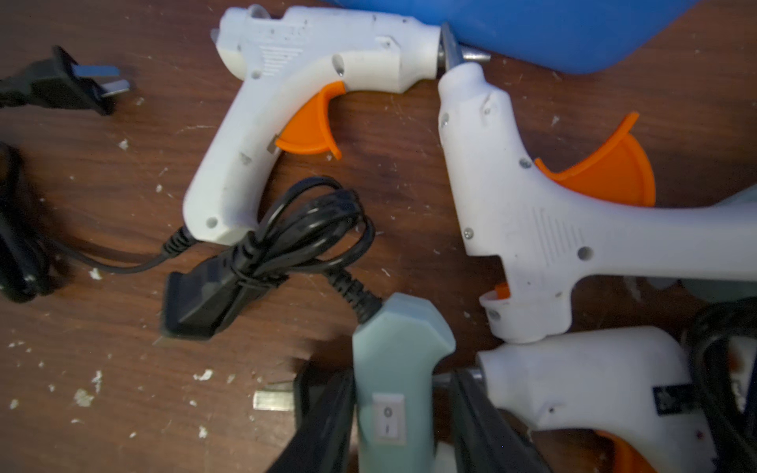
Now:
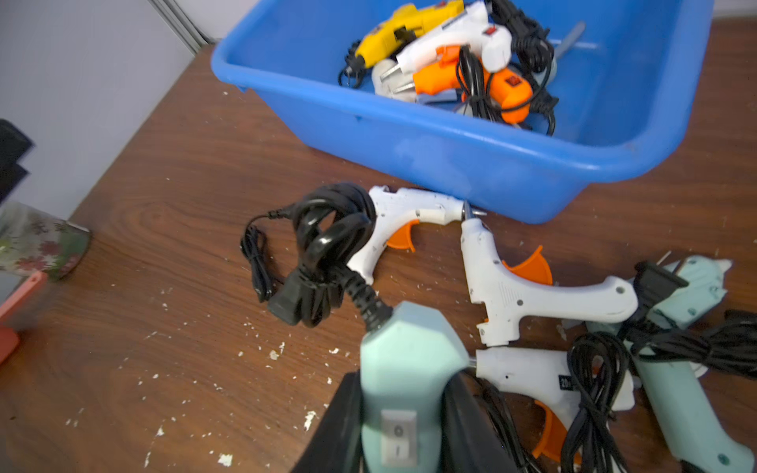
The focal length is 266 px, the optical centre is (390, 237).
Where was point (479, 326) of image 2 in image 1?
[487, 304]
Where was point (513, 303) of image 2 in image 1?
[569, 256]
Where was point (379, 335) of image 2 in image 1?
moved
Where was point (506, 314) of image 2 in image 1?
[552, 280]
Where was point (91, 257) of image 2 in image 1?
out of view
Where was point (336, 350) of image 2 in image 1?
[208, 374]
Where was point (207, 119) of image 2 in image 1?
out of view
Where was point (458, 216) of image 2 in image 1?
[430, 68]
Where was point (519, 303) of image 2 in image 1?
[584, 254]
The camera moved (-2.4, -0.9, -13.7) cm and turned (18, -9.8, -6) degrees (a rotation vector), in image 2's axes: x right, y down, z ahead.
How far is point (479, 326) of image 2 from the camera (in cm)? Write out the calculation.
In image 1: (487, 304)
Lens distortion: small
Without the rotation = (487, 304) rotated by (-18, 9.8, 6) degrees = (549, 432)
Disparity in y = 432 − 326 = 106 px
Pixels from centre = 432 − 237 = 195 px
Depth = (focal length × move down − pixels from centre × move ahead) ÷ disparity = (266 × (-0.9) − 195 × (-13.7)) ÷ 106 = (-239.4 − (-2671.5)) ÷ 106 = 2432.1 ÷ 106 = 22.9 cm
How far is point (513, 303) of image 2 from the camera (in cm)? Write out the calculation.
In image 1: (569, 256)
Lens distortion: small
Without the rotation = (569, 256) rotated by (-18, 9.8, 6) degrees = (659, 383)
Disparity in x = 659 − 513 = 146 px
Pixels from centre = 659 − 390 = 269 px
Depth = (focal length × move right − pixels from centre × move ahead) ÷ disparity = (266 × (-2.4) − 269 × (-13.7)) ÷ 146 = (-638.4 − (-3685.3)) ÷ 146 = 3046.9 ÷ 146 = 20.9 cm
